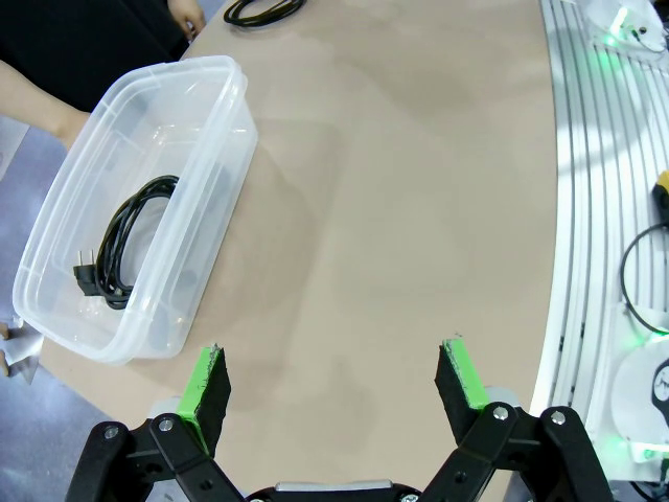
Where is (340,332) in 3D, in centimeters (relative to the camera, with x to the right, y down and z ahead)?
(0.6, 6.9, 35.0)

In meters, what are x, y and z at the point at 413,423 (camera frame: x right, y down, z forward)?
(0.070, 0.145, 0.307)

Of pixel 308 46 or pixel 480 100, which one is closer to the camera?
pixel 480 100

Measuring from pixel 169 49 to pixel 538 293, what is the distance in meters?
0.823

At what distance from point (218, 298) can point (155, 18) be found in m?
0.654

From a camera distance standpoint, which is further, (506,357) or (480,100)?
(480,100)

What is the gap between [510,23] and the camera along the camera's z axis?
459 millimetres

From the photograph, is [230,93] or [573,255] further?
[573,255]

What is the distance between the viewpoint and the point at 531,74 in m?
0.416

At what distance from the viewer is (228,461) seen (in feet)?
1.063

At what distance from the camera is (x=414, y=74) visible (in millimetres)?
448

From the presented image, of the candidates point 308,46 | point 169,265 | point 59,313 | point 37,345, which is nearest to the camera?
point 169,265

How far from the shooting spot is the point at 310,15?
0.543m

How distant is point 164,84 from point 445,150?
13.64 inches

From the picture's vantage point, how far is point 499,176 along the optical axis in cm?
37.4

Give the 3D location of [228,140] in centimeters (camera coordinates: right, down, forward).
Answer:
(-10.8, -12.0, 36.6)

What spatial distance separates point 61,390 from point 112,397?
155.7 cm

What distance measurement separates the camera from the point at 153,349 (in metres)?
0.319

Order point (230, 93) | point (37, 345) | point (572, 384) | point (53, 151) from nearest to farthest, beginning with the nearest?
point (230, 93) → point (572, 384) → point (37, 345) → point (53, 151)

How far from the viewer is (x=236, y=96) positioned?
13.75 inches

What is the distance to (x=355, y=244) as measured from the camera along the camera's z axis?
379mm

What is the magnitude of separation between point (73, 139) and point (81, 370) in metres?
0.456

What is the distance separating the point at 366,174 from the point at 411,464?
0.296m
